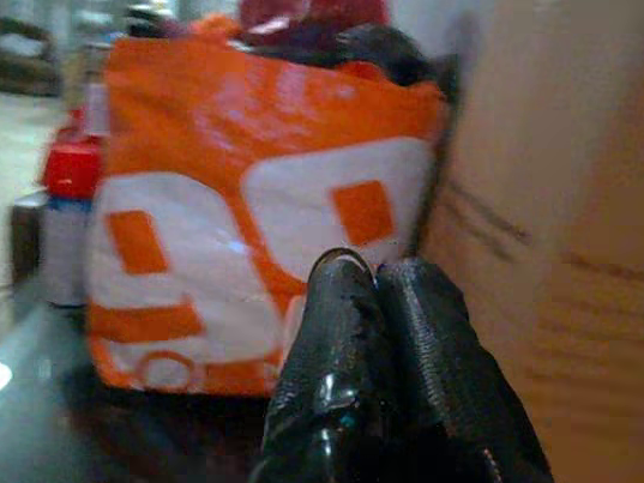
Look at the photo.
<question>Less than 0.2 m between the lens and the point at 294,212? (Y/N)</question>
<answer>N</answer>
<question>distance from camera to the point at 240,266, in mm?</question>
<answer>405</answer>
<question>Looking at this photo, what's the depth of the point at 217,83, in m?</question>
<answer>0.377</answer>
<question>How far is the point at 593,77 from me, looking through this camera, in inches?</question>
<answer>8.9</answer>
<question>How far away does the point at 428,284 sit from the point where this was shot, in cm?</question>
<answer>7.8</answer>
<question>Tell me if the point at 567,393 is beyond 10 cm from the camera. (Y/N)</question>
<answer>Y</answer>
